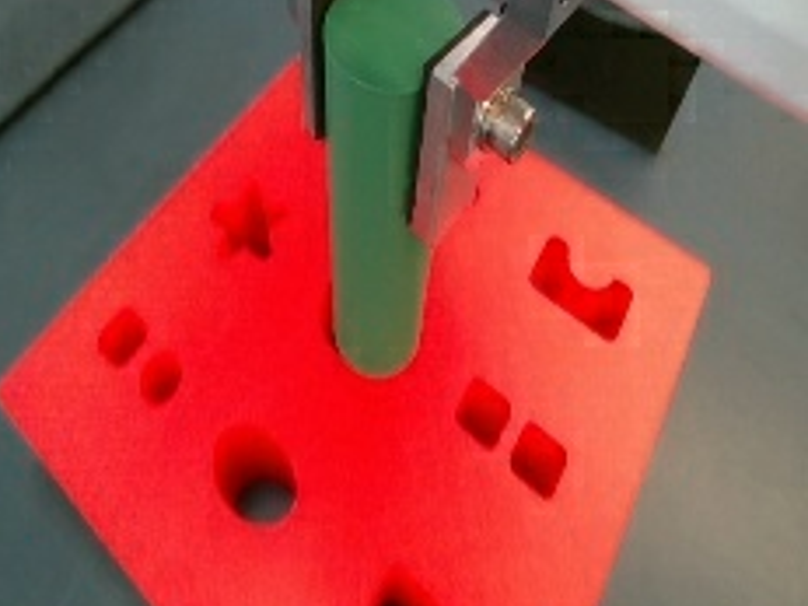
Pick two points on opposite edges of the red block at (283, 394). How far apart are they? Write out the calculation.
True size ≈ 24.2 cm
Opposite edges: (63, 315), (629, 520)
Size in pixels = √((629 - 63)² + (520 - 315)²) = 602 px
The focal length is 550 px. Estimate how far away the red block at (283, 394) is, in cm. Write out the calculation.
Depth = focal length · true size / size in pixels = 550 · 24.2 / 602 = 22.1 cm
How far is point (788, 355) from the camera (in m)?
0.284
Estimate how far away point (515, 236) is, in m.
0.259
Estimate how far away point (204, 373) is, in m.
0.231
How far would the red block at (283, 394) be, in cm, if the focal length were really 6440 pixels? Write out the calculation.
Depth = focal length · true size / size in pixels = 6440 · 24.2 / 602 = 258.9 cm
